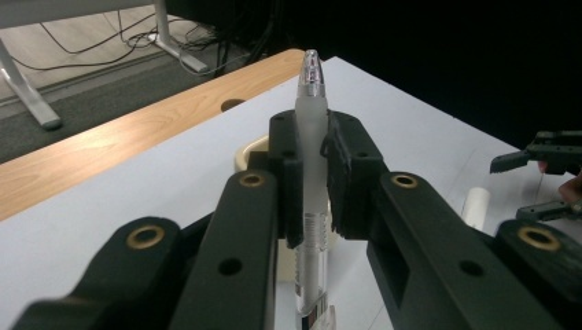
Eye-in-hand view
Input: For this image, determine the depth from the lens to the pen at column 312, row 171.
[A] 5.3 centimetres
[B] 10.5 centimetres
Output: B
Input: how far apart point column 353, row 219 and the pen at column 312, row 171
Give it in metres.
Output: 0.024 metres
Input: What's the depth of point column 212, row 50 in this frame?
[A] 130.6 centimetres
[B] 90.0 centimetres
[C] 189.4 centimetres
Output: C
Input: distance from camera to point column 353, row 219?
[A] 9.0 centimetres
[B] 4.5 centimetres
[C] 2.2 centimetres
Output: A
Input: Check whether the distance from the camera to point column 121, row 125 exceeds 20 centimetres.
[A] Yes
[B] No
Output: A
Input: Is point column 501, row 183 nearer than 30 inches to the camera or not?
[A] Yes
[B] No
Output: A
